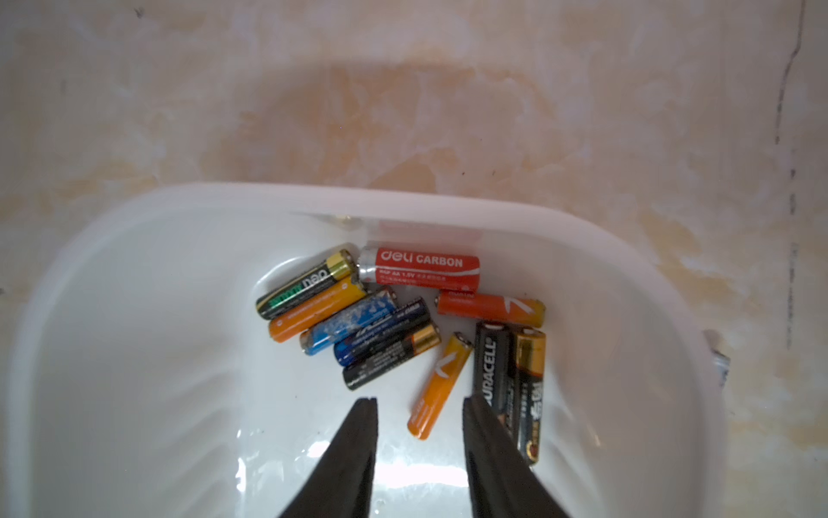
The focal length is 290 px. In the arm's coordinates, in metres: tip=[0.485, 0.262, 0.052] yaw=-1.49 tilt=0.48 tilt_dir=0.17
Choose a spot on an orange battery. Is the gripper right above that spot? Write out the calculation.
Orange battery: pixel (458, 349)
Going straight down, the gripper lands at: (421, 378)
Gap right in the image ≈ 0.016 m
Gap up in the image ≈ 0.014 m
Image right, in the arm's axes = (cos(yaw), sin(yaw)) = (cos(-1.49), sin(-1.49)) = (0.081, -0.997)
Image up, in the arm's axes = (-sin(yaw), cos(yaw)) = (0.997, 0.081)
Move = gap right * image right + gap up * image up = 0.016 * (0.081, -0.997) + 0.014 * (0.997, 0.081) = (0.015, -0.015) m
Target = tip + move = (0.485, 0.262) + (0.015, -0.015) = (0.500, 0.247) m
Length of the move = sqrt(0.015^2 + (-0.015)^2) = 0.021 m
Lined up (within 0.02 m)? 0.021 >= 0.02, so no
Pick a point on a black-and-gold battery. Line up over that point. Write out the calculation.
Black-and-gold battery: pixel (337, 266)
Going straight down, the gripper lands at: (421, 378)
Gap right in the image ≈ -0.034 m
Gap up in the image ≈ 0.046 m
Image right, in the arm's axes = (cos(yaw), sin(yaw)) = (cos(-1.49), sin(-1.49)) = (0.081, -0.997)
Image up, in the arm's axes = (-sin(yaw), cos(yaw)) = (0.997, 0.081)
Move = gap right * image right + gap up * image up = -0.034 * (0.081, -0.997) + 0.046 * (0.997, 0.081) = (0.043, 0.038) m
Target = tip + move = (0.485, 0.262) + (0.043, 0.038) = (0.528, 0.300) m
Length of the move = sqrt(0.043^2 + 0.038^2) = 0.057 m
Lined up to begin with (within 0.02 m)? 0.057 >= 0.02, so no
